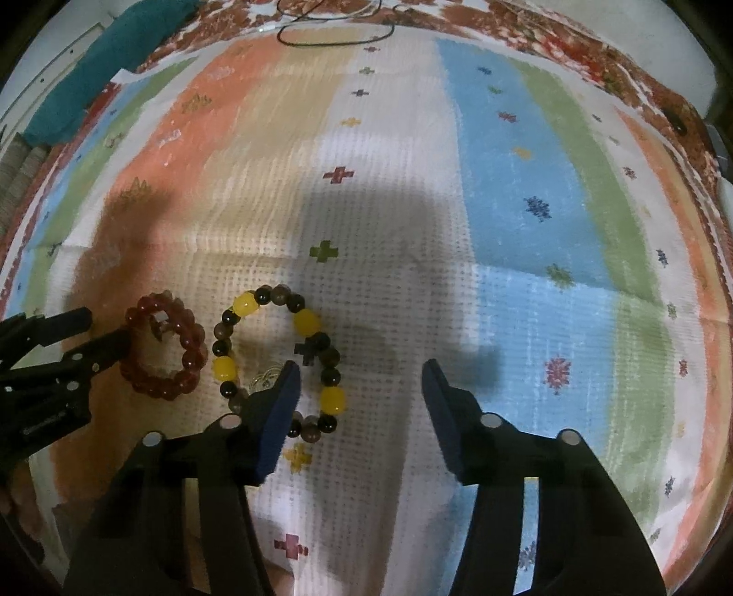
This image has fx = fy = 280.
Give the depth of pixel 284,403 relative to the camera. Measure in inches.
3.6 inches
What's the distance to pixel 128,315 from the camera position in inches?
5.6 inches
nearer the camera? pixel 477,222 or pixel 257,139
pixel 477,222
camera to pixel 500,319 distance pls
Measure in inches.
5.5 inches
